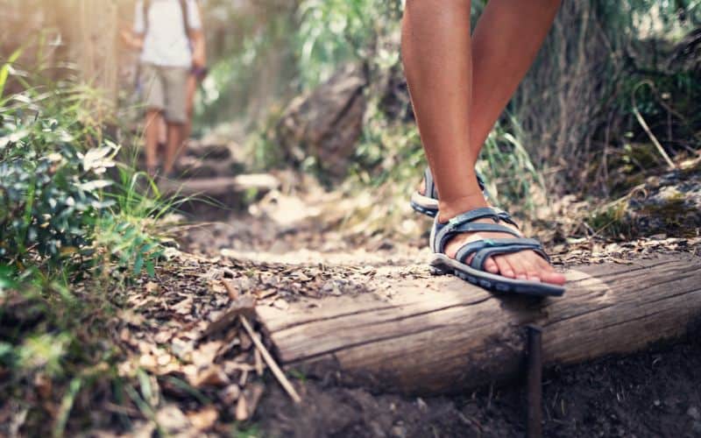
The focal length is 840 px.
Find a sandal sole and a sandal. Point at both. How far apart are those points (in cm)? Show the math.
Sandal sole: at (492, 279), depth ≈ 124.3 cm
Sandal: at (485, 253), depth ≈ 127.4 cm
Gap in the image plane ≈ 3.7 cm
Depth gap = 127.4 - 124.3 = 3.1 cm
Total distance = sqrt(gap in the image plane^2 + depth gap^2) = sqrt(3.7^2 + 3.1^2) = 4.8 cm
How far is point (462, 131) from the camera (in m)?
1.31
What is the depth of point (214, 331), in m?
1.16
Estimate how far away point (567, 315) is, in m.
1.25
